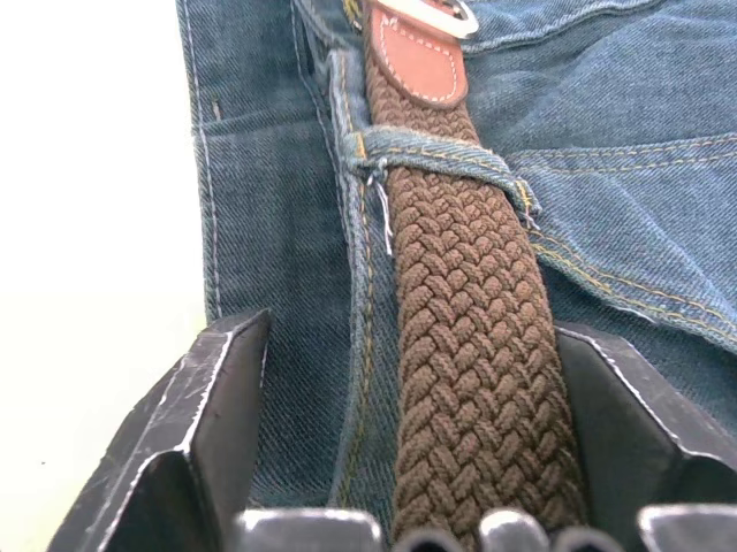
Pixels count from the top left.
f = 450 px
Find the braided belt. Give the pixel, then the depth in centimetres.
[471, 344], 8 centimetres

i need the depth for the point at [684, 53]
About 15 centimetres.

